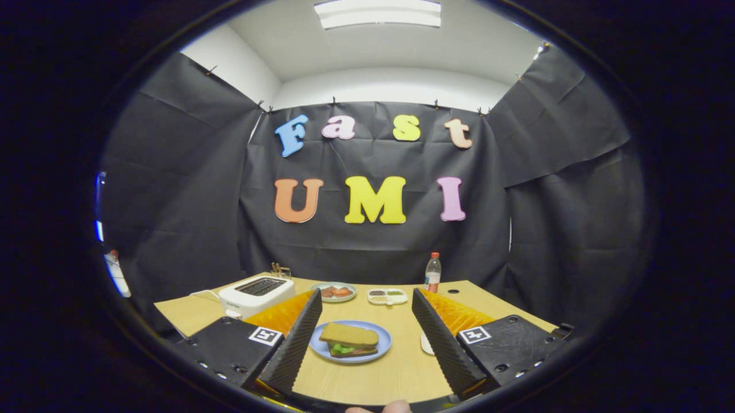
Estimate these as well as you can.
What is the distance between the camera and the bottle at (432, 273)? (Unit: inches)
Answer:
25.9 in.
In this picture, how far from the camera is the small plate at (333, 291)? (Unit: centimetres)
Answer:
Maybe 69.7 cm.
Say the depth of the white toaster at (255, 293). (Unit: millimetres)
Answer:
293 mm or so.
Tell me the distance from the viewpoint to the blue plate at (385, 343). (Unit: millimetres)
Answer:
Around 327 mm.
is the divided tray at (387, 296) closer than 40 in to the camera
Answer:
yes
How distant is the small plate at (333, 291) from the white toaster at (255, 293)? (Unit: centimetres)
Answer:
I'd say 45.5 cm.
